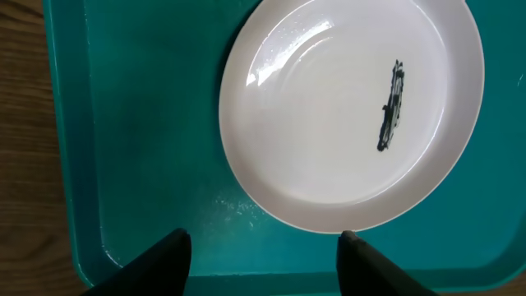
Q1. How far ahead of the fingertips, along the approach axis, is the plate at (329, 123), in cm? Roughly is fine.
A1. approx. 11 cm

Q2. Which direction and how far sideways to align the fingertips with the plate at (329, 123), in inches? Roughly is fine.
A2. right 2 in

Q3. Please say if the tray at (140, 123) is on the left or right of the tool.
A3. left

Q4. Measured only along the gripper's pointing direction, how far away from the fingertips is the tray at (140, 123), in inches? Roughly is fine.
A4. approx. 4 in

